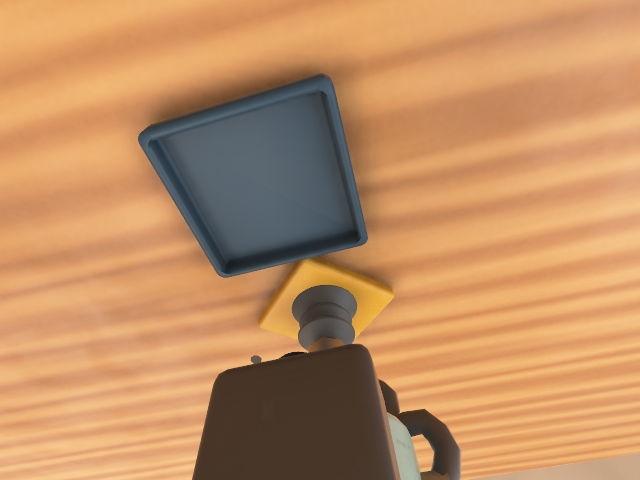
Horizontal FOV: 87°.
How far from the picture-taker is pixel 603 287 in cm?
13.7

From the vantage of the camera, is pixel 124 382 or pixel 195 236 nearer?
pixel 195 236

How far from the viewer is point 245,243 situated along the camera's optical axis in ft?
0.370

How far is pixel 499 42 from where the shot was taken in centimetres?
8.4

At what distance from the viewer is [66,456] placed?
0.200 metres

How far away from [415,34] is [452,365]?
14.4 centimetres

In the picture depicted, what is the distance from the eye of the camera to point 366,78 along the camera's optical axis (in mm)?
87

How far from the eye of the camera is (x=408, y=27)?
81 mm

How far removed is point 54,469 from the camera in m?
0.209

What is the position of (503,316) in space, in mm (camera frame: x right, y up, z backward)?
(79, -33, -145)

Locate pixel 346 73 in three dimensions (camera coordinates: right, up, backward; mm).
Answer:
(7, 43, -87)

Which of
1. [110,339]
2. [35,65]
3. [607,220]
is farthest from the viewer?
[110,339]

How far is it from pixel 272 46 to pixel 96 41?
0.136ft

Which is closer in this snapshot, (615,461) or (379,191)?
(379,191)

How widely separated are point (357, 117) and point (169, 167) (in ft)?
0.177

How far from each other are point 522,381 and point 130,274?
0.192 meters

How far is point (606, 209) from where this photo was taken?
0.377 ft

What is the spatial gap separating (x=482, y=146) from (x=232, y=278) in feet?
0.309

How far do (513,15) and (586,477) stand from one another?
81.13 inches

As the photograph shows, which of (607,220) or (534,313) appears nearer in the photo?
(607,220)

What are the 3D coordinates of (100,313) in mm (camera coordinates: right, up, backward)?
(-86, -29, -132)

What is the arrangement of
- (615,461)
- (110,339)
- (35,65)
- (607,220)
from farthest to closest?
1. (615,461)
2. (110,339)
3. (607,220)
4. (35,65)

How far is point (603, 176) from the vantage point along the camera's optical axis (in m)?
0.108
